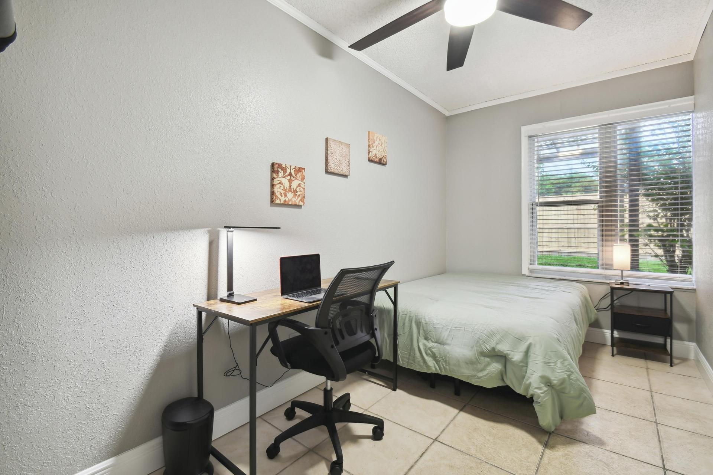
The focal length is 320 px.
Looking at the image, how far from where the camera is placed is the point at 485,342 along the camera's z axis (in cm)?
194

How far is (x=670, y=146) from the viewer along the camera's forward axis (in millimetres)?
3051

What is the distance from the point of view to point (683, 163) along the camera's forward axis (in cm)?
299

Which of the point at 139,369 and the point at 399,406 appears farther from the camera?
the point at 399,406

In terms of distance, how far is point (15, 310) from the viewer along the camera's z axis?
1.23 m

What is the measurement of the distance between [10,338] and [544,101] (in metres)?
4.59

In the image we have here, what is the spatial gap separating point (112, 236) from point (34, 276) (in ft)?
0.98

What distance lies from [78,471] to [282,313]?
106 cm

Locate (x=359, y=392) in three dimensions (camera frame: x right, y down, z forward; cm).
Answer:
(2, 110, 230)

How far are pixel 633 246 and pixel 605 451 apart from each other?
2.39 meters

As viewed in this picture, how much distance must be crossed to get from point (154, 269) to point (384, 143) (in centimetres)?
226

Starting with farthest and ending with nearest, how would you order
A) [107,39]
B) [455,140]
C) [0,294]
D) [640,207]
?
[455,140] → [640,207] → [107,39] → [0,294]

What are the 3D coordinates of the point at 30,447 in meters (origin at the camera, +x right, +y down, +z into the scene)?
(-1.26, 0.81, 1.25)

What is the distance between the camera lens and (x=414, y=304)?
2.41 meters

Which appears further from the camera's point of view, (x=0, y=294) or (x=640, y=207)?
(x=640, y=207)

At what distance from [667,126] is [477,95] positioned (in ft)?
5.89

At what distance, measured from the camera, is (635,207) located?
3201 millimetres

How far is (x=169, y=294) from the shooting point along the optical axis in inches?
65.7

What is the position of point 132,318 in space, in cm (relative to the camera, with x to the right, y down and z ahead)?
(-105, 38, 153)

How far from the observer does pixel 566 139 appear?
3578mm

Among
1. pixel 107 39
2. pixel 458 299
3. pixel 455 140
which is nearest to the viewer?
pixel 107 39

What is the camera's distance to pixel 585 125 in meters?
3.43
